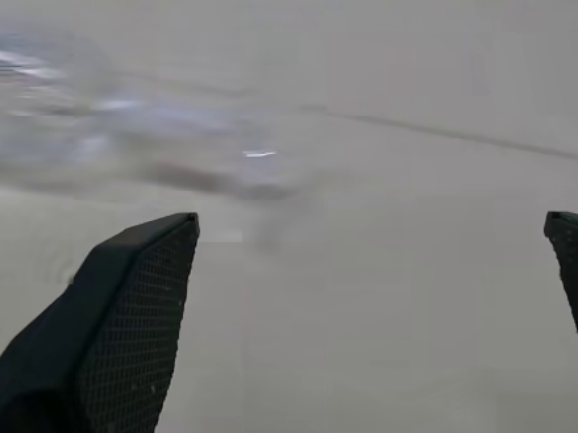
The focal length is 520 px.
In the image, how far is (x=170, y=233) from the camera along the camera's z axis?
0.088 m

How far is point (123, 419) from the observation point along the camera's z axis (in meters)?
0.068

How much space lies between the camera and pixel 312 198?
0.233m

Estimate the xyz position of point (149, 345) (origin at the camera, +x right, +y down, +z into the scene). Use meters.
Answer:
(-0.020, 0.018, 0.077)

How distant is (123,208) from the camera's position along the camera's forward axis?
0.230 metres

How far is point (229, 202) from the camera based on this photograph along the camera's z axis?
0.761ft

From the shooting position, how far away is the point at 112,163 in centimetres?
25.7

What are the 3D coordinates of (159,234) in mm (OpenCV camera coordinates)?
(-21, 3, 85)

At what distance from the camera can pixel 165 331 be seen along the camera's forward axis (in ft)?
0.278

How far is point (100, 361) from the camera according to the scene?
63 mm

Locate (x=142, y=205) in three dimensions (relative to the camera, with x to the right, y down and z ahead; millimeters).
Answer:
(-63, -5, 231)

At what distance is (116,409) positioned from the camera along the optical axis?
0.219ft

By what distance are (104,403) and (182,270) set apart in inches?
1.30

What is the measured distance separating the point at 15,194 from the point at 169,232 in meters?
0.185

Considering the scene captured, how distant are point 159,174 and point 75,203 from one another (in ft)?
0.128
